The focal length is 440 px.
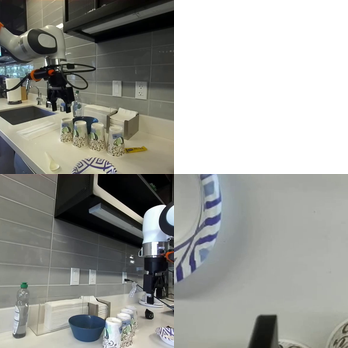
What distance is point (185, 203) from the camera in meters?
0.365

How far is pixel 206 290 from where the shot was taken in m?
0.390

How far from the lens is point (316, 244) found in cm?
35.6

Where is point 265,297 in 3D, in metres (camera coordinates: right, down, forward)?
(0.004, 0.032, 0.381)

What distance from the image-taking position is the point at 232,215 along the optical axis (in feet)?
1.190

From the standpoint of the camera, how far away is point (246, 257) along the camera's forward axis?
0.372 m

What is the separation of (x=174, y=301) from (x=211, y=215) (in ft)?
0.344

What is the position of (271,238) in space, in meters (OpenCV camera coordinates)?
(0.009, -0.019, 0.362)

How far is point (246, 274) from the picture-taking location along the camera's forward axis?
0.377 m

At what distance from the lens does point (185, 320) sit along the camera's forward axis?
0.404 metres

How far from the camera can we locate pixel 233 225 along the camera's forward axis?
0.365 meters

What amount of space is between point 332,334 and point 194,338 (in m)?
0.127

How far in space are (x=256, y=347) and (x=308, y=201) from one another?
230mm

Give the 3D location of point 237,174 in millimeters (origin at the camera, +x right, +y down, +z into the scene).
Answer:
(-18, -68, 351)

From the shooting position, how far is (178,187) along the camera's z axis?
14.22 inches
